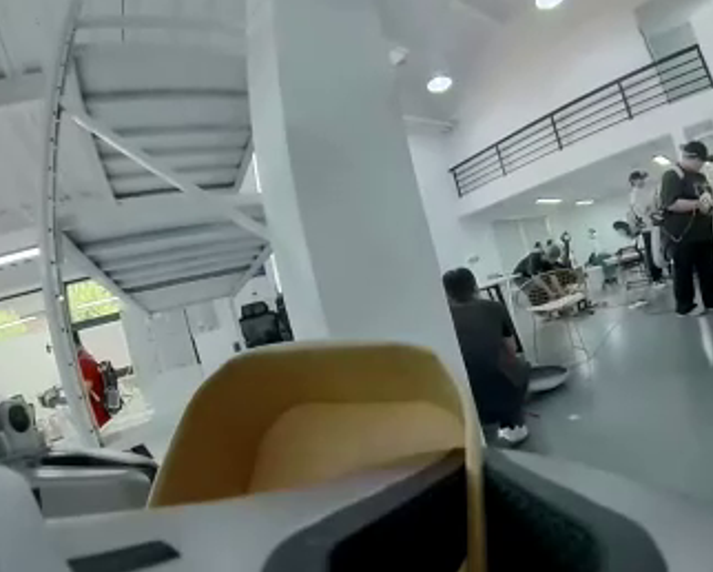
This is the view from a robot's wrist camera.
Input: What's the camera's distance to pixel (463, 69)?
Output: approximately 5.48 m
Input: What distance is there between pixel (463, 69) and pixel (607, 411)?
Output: approximately 6.40 m
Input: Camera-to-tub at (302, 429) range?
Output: approximately 0.16 m
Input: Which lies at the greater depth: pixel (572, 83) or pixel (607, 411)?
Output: pixel (572, 83)
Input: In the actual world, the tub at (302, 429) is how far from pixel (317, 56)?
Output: approximately 0.66 m
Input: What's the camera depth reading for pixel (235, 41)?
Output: approximately 0.80 m
